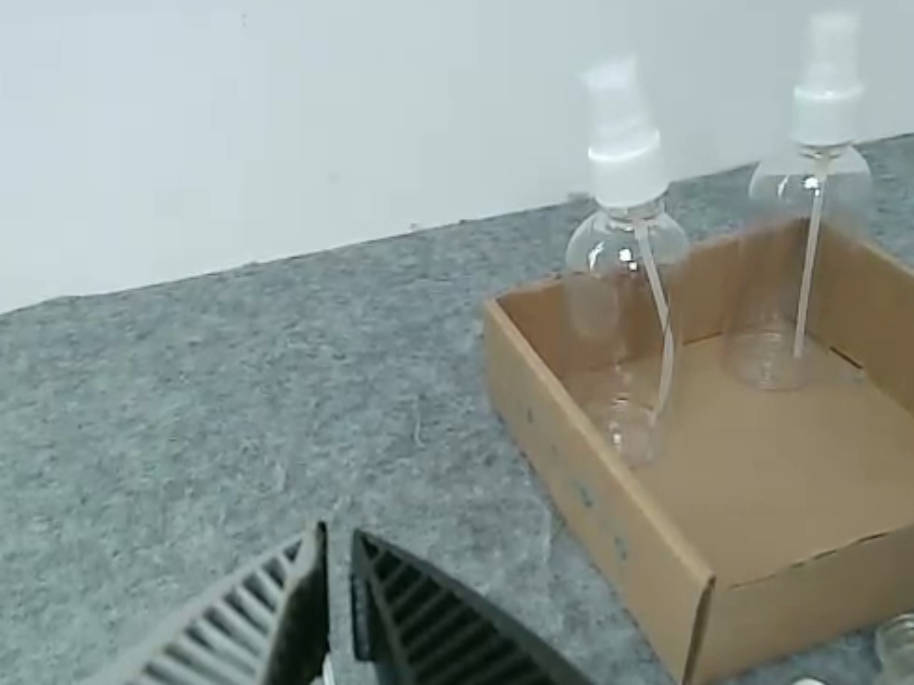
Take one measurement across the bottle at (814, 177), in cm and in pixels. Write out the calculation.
True span ≈ 14.1 cm
Edges: (757, 385), (857, 21)
Apparent span = √((857 − 757)² + (385 − 21)²) = 377 px
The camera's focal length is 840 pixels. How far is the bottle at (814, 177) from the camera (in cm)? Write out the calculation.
Depth = focal length × true span / apparent span = 840 × 14.1 / 377 = 31.4 cm
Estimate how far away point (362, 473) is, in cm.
33.9
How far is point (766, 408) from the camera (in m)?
0.344
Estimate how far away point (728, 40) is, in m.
0.466
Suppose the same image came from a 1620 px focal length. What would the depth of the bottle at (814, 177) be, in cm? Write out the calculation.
Depth = focal length × true span / apparent span = 1620 × 14.1 / 377 = 60.6 cm
